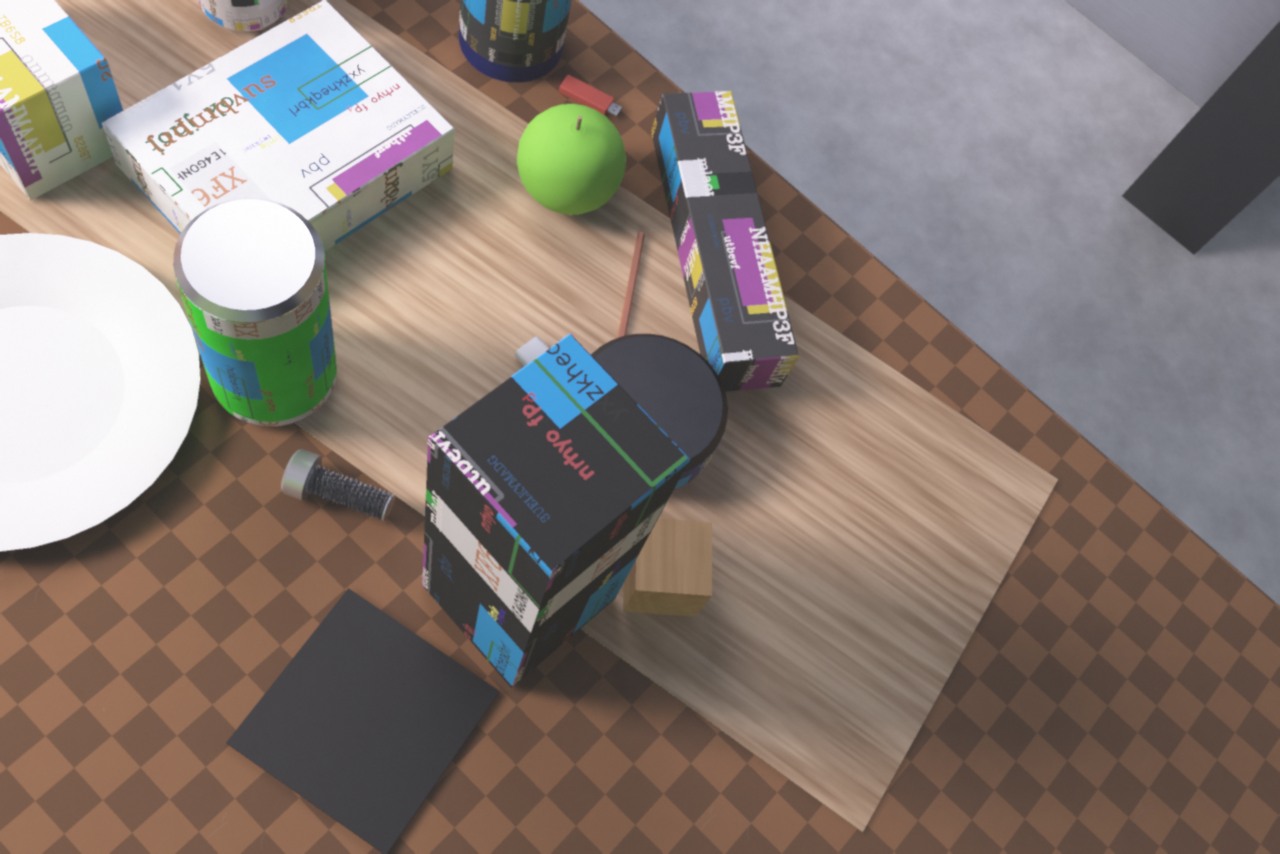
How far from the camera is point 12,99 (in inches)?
24.59

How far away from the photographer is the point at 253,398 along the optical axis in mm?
619

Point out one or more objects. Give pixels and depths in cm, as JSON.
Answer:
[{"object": "bolt", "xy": [333, 486], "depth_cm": 63.0}, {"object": "box", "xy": [541, 505], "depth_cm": 45.8}]

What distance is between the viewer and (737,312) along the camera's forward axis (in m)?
0.687

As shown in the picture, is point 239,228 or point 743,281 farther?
point 743,281

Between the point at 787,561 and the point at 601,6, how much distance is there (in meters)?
1.259

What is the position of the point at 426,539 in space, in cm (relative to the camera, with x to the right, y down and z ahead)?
(-9.7, 5.1, 56.4)

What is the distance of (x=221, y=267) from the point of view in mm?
553

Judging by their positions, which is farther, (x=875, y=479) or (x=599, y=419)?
(x=875, y=479)

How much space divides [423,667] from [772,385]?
0.832ft

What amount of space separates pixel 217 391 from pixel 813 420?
327 mm

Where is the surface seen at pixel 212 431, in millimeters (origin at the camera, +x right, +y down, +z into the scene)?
(-225, 2, 650)

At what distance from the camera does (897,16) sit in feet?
5.983

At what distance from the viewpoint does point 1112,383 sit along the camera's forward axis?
1.620m

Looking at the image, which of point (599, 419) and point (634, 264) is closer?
point (599, 419)

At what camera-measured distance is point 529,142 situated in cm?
70.1

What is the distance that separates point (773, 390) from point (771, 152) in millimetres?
1032

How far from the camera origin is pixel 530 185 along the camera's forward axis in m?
0.710
